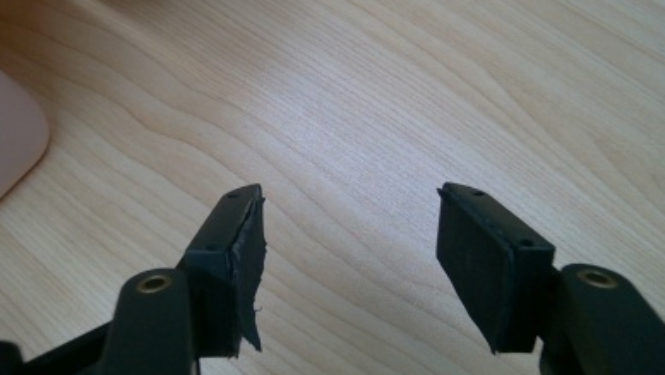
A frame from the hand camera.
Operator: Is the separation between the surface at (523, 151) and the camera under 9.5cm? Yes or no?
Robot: No.
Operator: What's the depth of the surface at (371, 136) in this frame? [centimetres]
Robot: Approximately 17.4cm.
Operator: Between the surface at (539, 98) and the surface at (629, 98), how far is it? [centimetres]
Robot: Approximately 4.8cm.
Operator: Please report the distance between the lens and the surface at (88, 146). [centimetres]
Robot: Approximately 16.2cm.
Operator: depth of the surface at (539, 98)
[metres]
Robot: Approximately 0.188m.
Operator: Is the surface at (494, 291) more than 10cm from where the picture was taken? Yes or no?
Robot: No.
